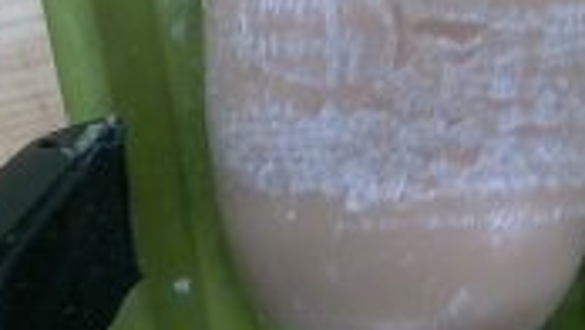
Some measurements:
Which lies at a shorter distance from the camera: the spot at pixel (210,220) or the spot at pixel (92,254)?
spot at pixel (92,254)
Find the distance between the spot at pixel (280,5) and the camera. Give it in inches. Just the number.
3.2
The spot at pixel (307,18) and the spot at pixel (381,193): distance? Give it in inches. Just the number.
1.1
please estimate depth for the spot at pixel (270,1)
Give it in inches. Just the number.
3.2
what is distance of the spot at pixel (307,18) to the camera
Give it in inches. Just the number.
3.2
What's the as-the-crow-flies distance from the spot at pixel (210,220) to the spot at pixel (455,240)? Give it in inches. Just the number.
1.8
